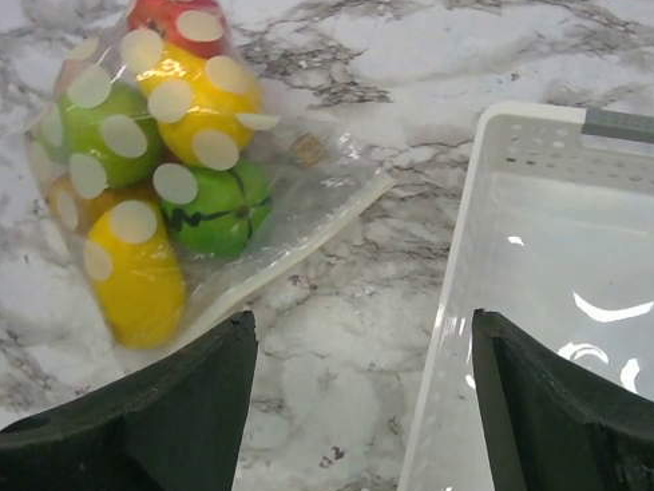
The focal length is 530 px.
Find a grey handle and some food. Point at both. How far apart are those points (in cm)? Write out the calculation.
Grey handle: pixel (653, 130), depth ≈ 31.6 cm
Food: pixel (161, 175), depth ≈ 34.7 cm
Gap across the image ≈ 31.3 cm
Depth gap = 34.7 - 31.6 = 3.1 cm
Distance = √(gap across the image² + depth gap²) = √(31.3² + 3.1²) = 31.5 cm
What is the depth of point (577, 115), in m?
0.328
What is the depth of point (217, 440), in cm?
11.4
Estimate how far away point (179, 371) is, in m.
0.099
